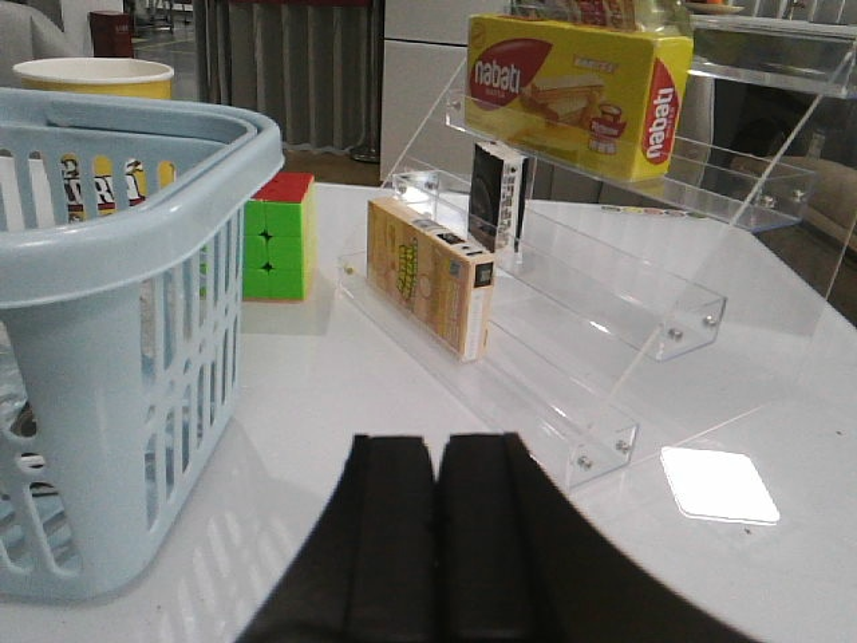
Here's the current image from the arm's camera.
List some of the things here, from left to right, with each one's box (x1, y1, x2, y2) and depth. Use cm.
light blue plastic basket: [0, 90, 283, 599], 23.2 cm
yellow cup: [13, 58, 174, 221], 55.9 cm
green puzzle cube: [244, 171, 317, 300], 54.8 cm
yellow nabati box: [465, 15, 692, 181], 44.5 cm
black and white box: [469, 142, 530, 253], 47.4 cm

